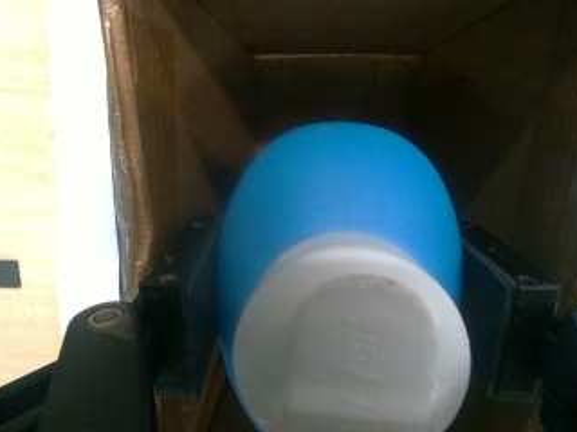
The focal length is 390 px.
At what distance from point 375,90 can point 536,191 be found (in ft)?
0.50

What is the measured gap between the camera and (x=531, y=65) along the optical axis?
99 mm

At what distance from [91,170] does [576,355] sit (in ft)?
0.87

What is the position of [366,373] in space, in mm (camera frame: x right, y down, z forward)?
(12, 24, 60)

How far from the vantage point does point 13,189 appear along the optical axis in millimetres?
275

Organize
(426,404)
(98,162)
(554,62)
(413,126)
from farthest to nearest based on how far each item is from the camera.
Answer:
(98,162), (413,126), (554,62), (426,404)

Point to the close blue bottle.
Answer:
(341, 234)

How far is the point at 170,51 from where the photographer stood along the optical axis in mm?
72

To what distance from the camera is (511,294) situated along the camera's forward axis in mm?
69

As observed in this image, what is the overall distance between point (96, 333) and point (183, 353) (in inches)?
0.60

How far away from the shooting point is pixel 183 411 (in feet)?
0.30

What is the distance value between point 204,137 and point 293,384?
2.37 inches

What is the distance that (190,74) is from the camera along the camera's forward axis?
0.08m

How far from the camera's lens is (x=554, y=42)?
0.294 feet

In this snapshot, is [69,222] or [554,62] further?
[69,222]

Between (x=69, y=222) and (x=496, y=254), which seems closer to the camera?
(x=496, y=254)

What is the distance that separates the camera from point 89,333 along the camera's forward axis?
0.06 meters

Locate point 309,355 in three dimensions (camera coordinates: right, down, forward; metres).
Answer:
(0.003, 0.022, 0.060)
